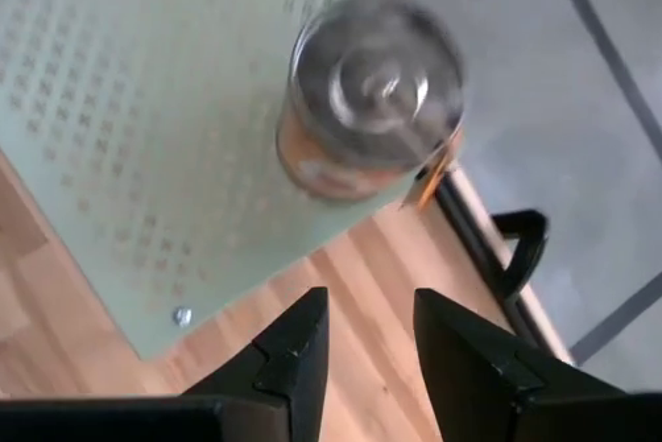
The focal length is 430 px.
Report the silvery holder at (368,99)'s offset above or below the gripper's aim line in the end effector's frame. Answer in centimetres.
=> Move the gripper 4.4 centimetres up.
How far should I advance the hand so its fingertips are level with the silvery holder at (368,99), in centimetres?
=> Roughly 8.5 centimetres ahead of the tips.
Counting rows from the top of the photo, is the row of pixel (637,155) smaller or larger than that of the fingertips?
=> The row number is smaller for pixel (637,155).
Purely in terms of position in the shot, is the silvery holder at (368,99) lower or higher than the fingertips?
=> In the shot, the silvery holder at (368,99) appears higher than the fingertips.
